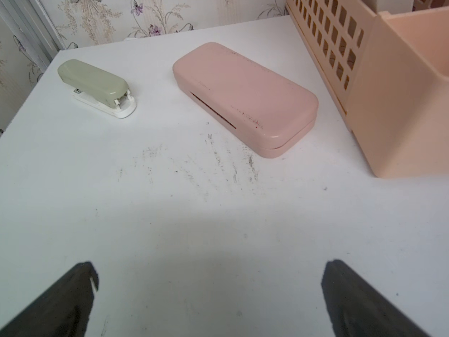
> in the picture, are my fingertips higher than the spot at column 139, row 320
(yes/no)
Yes
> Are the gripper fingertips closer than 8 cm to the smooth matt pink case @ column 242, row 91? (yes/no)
No
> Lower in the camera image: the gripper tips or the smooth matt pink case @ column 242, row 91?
The gripper tips
